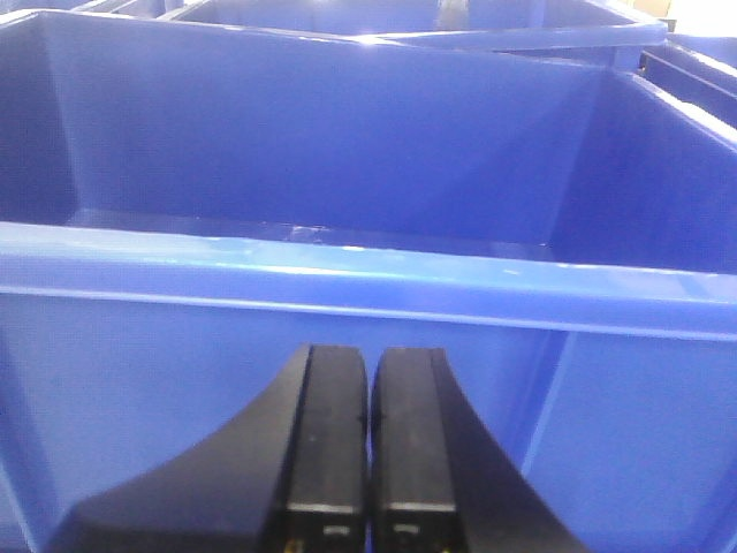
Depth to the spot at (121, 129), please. 0.469 m
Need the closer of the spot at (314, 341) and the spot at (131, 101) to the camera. The spot at (314, 341)
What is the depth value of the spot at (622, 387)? 0.201 m
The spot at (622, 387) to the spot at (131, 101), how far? 0.418 m
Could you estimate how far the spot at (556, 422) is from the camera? 0.210 m
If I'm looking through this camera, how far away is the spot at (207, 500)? 0.065 m
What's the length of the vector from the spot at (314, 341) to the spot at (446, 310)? 0.047 m
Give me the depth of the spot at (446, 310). 0.157 m
